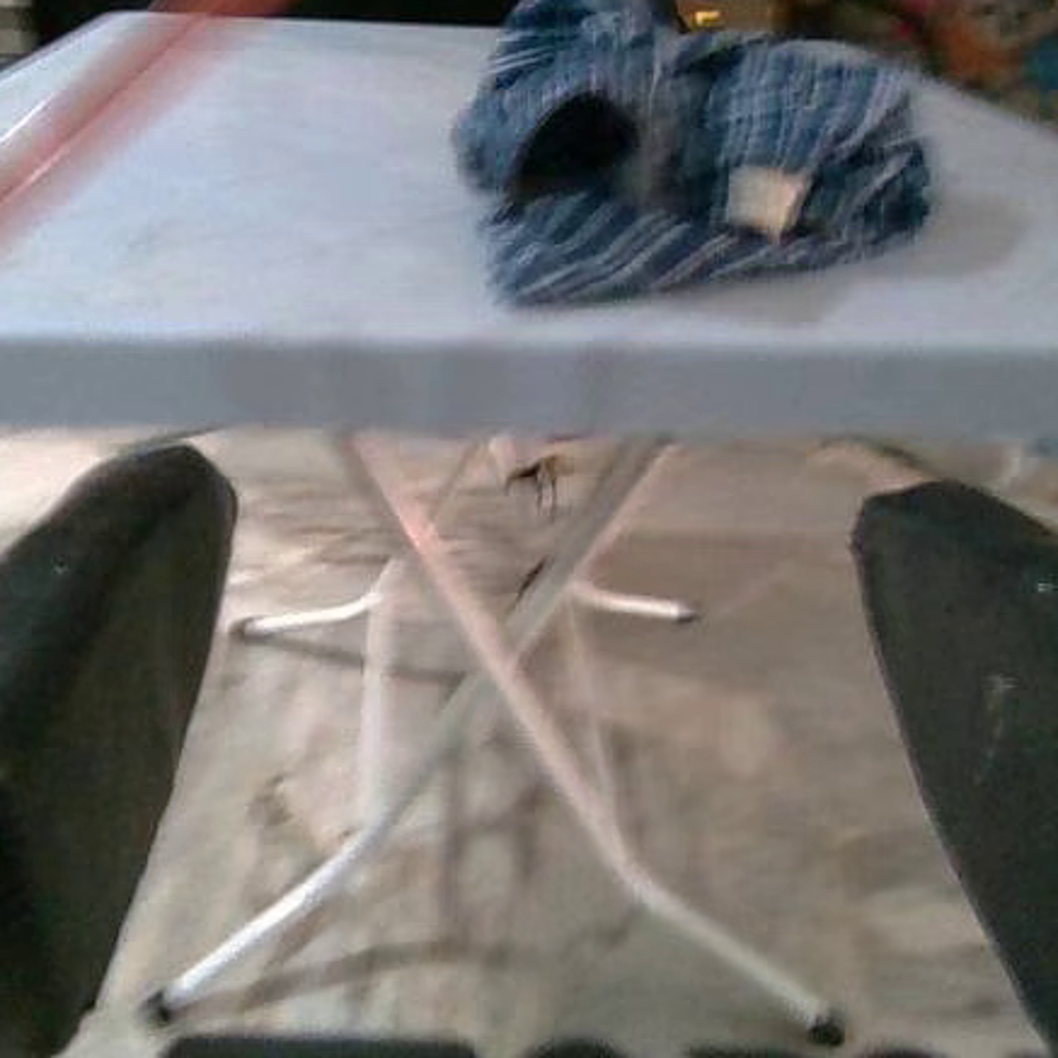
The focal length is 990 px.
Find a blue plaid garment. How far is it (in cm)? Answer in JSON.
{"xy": [611, 127], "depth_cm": 36.6}
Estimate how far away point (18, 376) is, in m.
0.337
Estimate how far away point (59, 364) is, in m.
0.335
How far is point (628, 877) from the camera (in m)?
0.803
